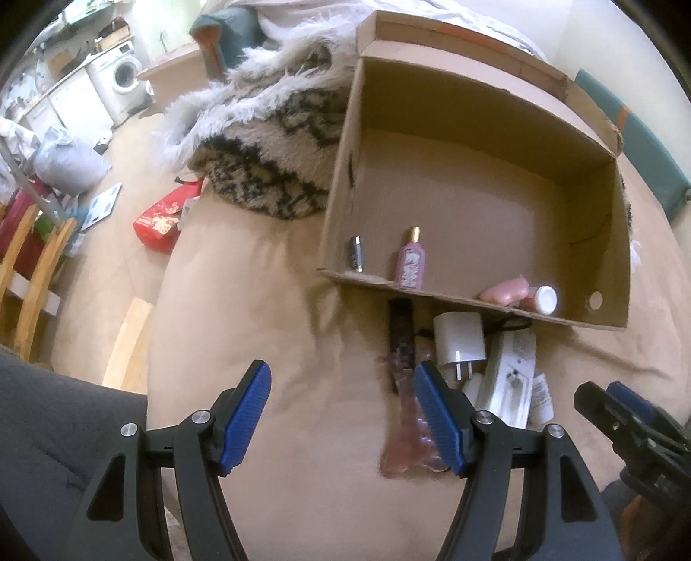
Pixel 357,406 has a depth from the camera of 0.194 m.
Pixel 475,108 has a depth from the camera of 0.177 m.
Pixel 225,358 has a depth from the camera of 0.205 m.
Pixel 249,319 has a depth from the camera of 0.220 m.
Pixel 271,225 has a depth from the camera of 0.262 m.
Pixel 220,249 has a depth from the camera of 0.252 m.
